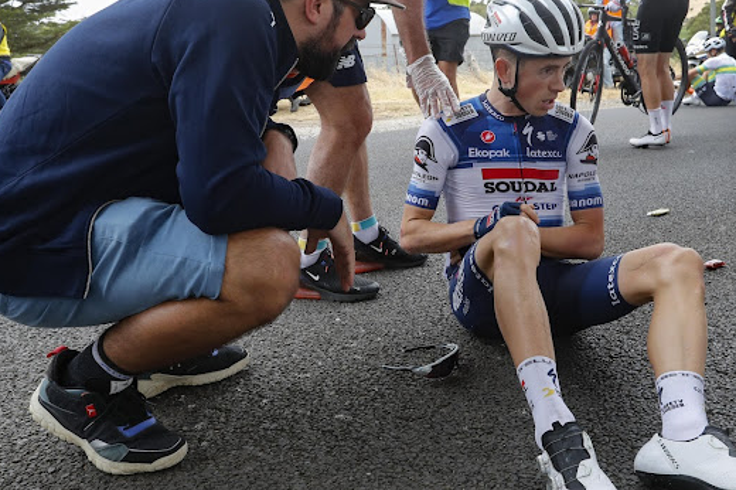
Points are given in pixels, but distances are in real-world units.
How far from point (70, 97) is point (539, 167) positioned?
1.45m

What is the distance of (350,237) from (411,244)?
0.28 metres

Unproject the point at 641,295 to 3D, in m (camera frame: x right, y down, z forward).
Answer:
(0.77, 0.14, 2.11)

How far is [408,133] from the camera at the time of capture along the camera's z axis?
1014 centimetres

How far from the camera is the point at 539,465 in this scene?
1.78 meters

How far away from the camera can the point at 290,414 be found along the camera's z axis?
2.26m

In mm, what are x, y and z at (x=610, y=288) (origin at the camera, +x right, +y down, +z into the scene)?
(710, 126, 2193)

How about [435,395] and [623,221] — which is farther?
[623,221]

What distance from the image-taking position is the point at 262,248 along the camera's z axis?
6.24 ft

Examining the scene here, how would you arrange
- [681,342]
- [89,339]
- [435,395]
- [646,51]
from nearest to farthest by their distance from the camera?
1. [681,342]
2. [435,395]
3. [89,339]
4. [646,51]

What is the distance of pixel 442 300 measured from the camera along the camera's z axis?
10.4 feet

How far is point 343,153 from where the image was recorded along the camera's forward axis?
3.41 meters

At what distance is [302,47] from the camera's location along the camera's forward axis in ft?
6.44

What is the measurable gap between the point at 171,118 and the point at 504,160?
1.14 metres

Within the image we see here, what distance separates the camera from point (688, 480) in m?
1.67

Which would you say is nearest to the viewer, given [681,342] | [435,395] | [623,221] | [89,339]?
[681,342]

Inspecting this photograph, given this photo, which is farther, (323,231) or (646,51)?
(646,51)

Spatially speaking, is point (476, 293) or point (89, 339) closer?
point (476, 293)

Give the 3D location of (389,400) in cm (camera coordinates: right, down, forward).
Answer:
(7, 47, 231)

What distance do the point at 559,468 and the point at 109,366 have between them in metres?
1.17

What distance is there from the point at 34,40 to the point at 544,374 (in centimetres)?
3688

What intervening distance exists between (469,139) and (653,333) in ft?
2.98

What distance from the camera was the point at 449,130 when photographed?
2531mm
